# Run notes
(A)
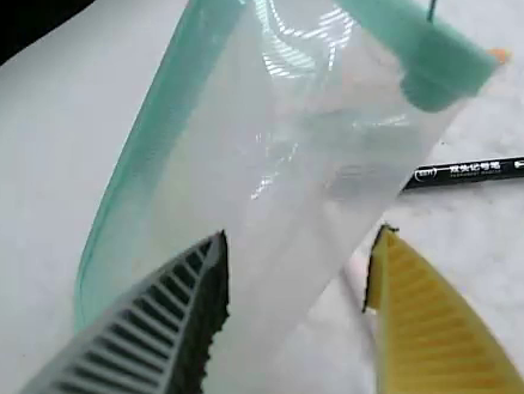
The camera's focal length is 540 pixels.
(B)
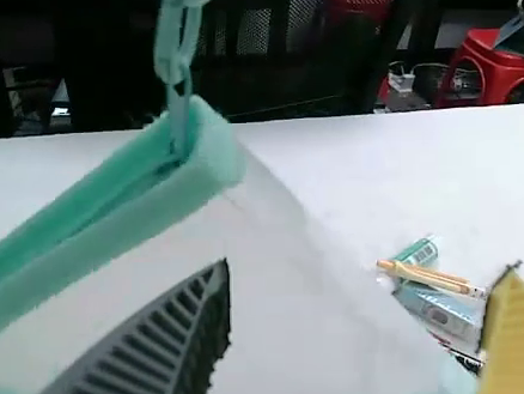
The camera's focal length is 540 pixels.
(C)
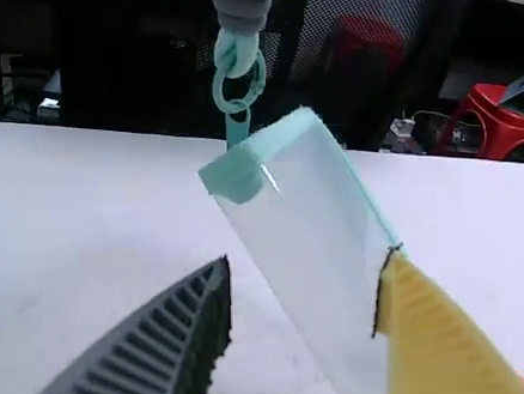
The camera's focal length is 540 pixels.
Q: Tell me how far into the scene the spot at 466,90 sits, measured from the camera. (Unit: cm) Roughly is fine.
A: Close to 199 centimeters.
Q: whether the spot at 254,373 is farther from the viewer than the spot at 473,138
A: no
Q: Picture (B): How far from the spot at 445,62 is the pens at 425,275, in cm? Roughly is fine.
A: Approximately 190 centimeters.
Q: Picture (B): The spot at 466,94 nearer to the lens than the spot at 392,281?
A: no
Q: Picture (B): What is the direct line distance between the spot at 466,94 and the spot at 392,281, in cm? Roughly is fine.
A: It comes to 159 centimeters.
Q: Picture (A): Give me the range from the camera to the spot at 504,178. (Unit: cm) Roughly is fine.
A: Its depth is about 26 centimeters.
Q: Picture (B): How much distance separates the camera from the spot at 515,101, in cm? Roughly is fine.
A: It's about 167 centimeters away.
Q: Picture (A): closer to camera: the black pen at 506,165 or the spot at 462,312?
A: The spot at 462,312, I think.
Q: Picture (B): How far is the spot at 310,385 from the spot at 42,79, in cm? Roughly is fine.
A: I'd say 144 centimeters.
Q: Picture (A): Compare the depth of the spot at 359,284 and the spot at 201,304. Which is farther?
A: The spot at 359,284.
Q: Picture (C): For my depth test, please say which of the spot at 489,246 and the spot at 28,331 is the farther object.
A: Probably the spot at 489,246.
